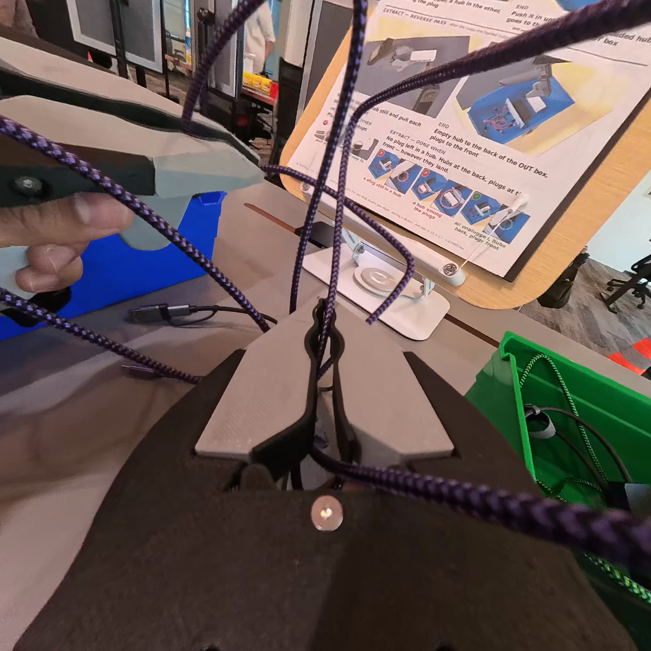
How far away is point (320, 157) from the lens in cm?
33.0

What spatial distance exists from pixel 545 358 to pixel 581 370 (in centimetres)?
2.9

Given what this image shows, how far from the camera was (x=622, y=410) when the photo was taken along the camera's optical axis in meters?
0.225

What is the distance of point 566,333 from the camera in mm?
2411

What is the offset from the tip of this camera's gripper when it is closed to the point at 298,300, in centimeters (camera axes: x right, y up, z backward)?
(-3.5, 1.8, -20.3)

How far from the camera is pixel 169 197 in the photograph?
0.420 ft

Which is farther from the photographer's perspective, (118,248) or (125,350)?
(118,248)

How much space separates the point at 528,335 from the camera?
0.468m

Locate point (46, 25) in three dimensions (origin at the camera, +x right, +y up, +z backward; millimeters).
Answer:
(-1410, 1516, -1380)

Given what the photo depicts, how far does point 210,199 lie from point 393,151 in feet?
0.681

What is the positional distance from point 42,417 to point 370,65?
45.1cm

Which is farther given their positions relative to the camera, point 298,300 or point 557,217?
point 298,300

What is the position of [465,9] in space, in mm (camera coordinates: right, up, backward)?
(142, 322, -278)

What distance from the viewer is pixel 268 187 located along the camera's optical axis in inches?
25.64

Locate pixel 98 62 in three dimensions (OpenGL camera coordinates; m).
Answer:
(-1.301, 1.506, -1.563)

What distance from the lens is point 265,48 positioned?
9.055 ft

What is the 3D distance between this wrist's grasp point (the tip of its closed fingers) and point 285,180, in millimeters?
270

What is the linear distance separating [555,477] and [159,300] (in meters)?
0.428

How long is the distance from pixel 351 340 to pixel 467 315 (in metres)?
0.426

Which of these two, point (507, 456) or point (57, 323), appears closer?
point (507, 456)

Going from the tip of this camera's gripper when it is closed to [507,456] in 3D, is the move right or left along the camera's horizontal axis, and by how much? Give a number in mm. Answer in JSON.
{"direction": "right", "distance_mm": 42}

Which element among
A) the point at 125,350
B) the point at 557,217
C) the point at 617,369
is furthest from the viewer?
the point at 617,369

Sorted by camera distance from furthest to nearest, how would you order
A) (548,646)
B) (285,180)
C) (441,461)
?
(285,180) → (441,461) → (548,646)

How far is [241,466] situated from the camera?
0.202 ft

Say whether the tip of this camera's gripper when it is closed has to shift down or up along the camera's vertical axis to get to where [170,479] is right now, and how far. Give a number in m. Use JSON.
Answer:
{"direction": "down", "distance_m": 0.047}

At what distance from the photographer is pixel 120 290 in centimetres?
25.7

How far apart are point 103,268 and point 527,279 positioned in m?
0.374
